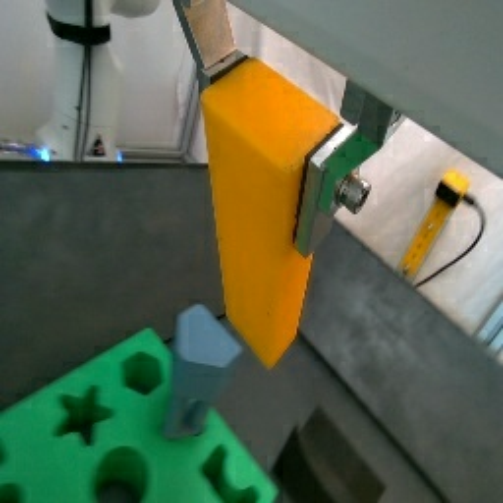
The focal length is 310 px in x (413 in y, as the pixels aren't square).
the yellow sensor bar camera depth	0.563 m
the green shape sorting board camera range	0.316 m
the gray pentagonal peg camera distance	0.296 m
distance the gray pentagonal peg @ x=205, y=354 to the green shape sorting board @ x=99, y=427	0.131 m
